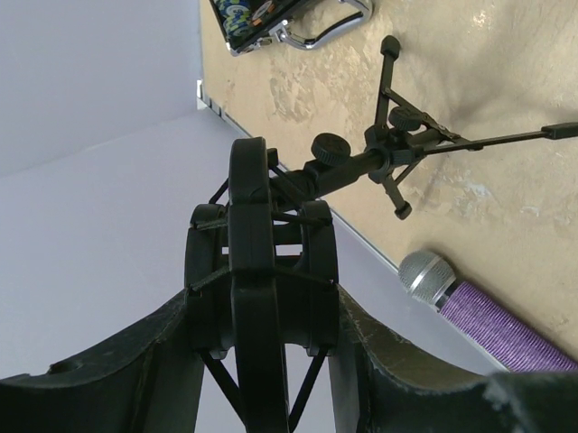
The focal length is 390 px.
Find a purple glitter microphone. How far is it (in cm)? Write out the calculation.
Location: (515, 345)
Edge pixels: (472, 338), (498, 305)
Apparent span = sqrt((498 - 472)^2 + (338 - 305)^2) = 42 px
True span: about 4.0 cm
Depth = focal length * true span / apparent span = 390 * 4.0 / 42 = 37.1 cm
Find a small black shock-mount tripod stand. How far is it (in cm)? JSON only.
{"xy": [262, 299], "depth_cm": 9.9}
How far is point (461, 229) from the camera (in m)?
0.37
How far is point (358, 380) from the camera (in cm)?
7.6
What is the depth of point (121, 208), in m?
0.55
